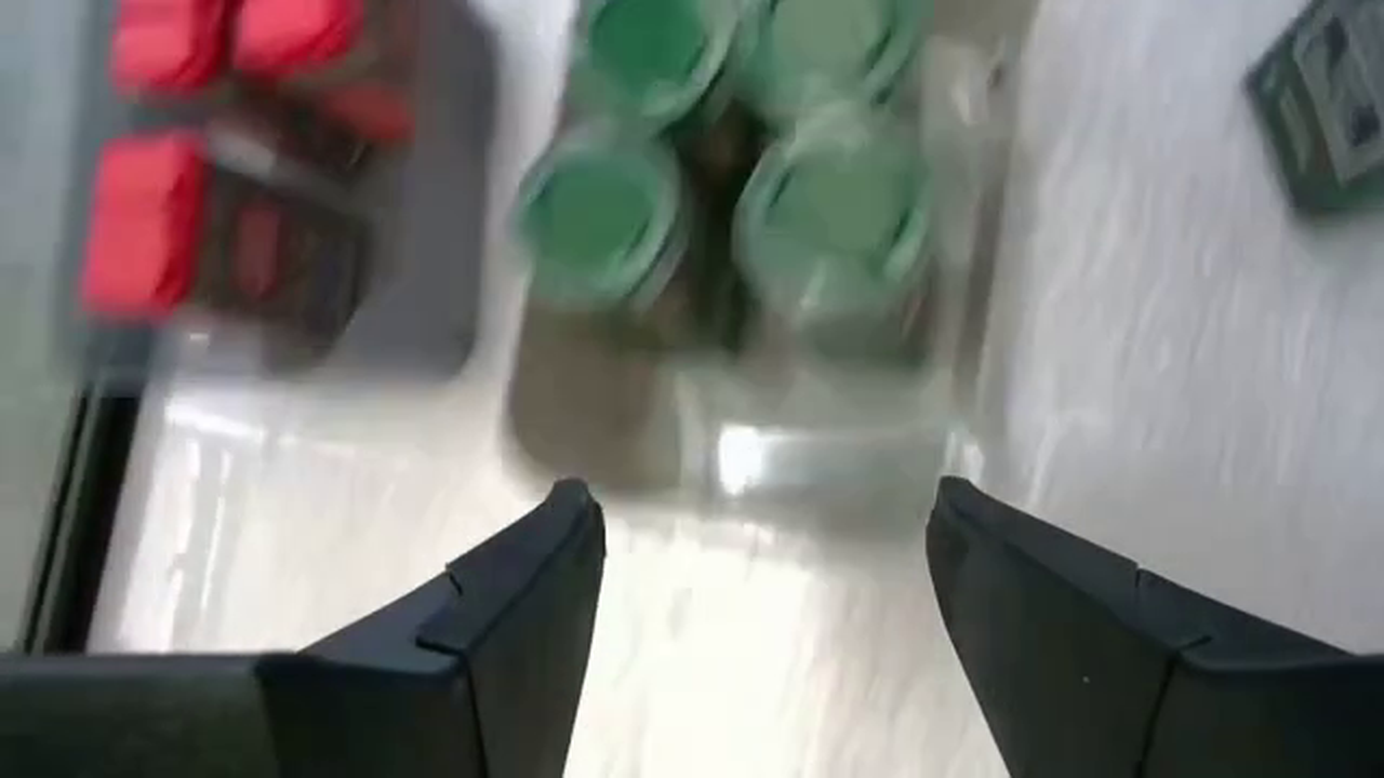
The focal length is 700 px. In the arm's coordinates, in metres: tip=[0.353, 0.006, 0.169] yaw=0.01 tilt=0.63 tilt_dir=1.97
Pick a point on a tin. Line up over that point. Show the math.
Tin: at (1320, 109)
Going straight down, the gripper lands at: (844, 547)
Error right in the picture: about 0.153 m
Error up in the picture: about 0.129 m
Picture right, in the arm's axes = (cos(yaw), sin(yaw)) = (cos(0.01), sin(0.01)) = (1.000, 0.010)
Picture up, in the arm's axes = (-sin(yaw), cos(yaw)) = (-0.010, 1.000)
Move = error right * picture right + error up * picture up = 0.153 * (1.000, 0.010) + 0.129 * (-0.010, 1.000) = (0.152, 0.131) m
Goal = tip + move = (0.353, 0.006) + (0.152, 0.131) = (0.505, 0.137) m
Length of the move = sqrt(0.152^2 + 0.131^2) = 0.201 m
Already lined up (within 0.02 m)? 0.201 >= 0.02, so no
